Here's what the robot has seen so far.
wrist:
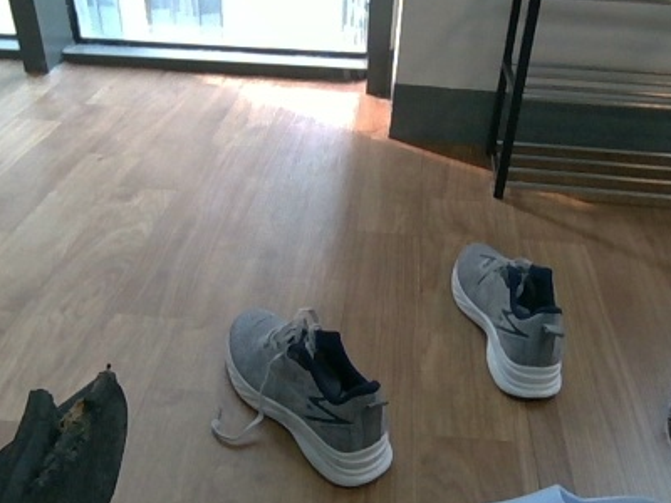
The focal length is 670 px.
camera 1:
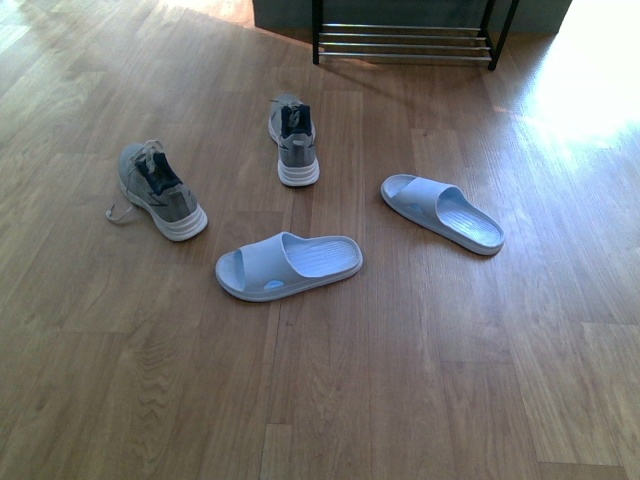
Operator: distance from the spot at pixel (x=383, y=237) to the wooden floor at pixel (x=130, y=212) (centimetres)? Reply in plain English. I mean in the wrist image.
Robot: Roughly 43.8 centimetres.
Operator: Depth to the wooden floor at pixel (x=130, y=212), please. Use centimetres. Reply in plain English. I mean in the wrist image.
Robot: 115.0 centimetres or so.
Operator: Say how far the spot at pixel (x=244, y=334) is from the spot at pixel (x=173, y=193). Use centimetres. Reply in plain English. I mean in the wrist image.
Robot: 50.4 centimetres
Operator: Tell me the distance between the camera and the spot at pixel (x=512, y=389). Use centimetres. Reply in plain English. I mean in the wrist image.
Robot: The camera is 77.1 centimetres from the spot at pixel (x=512, y=389).
